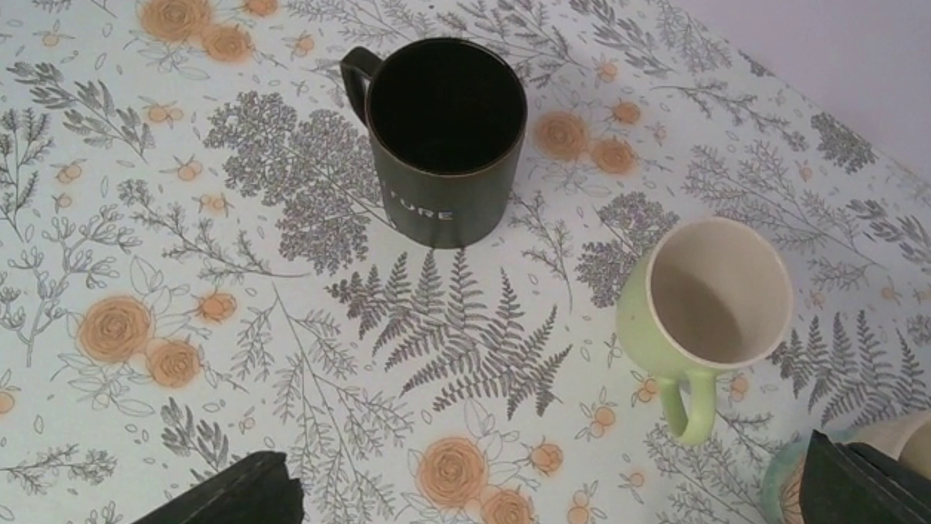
1. To slide the green mug away from the black cup, which way do I push it, left or right, from the camera's view?
right
2. Which direction, right or left, is a sideways-moving arm going if it passes over the green mug before the black cup?
left
3. If this photo were flipped upside down, would the green mug appear above the black cup?
yes
